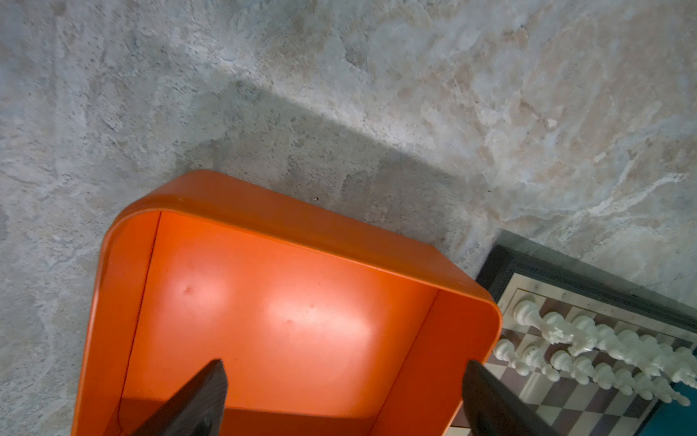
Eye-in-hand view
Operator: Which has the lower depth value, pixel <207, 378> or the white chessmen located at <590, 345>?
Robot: pixel <207, 378>
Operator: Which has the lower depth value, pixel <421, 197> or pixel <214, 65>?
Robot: pixel <214, 65>
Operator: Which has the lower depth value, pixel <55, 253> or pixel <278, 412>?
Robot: pixel <55, 253>
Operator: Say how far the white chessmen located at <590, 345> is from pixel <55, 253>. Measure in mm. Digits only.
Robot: 332
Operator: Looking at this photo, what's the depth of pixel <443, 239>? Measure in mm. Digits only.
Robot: 192
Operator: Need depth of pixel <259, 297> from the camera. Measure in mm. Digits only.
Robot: 170
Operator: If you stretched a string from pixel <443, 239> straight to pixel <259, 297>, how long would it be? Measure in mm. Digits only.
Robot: 128
